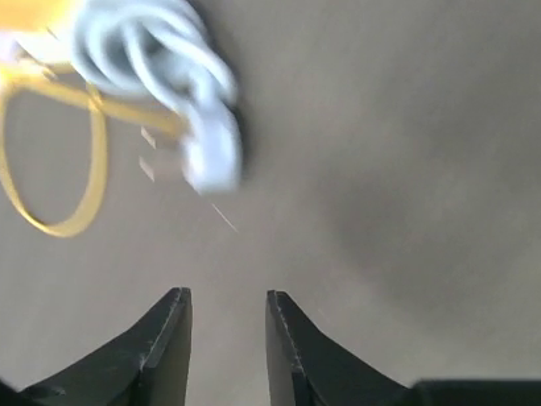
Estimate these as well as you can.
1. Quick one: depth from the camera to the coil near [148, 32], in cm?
That's 23.1 centimetres.
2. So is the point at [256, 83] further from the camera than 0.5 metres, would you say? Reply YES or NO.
NO
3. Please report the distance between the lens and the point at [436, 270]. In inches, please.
Roughly 7.6 inches from the viewpoint.
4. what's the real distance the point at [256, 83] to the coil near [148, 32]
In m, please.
0.053 metres or so.
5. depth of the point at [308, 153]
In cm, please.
22.3 centimetres, roughly.
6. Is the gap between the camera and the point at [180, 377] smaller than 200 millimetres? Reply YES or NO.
YES
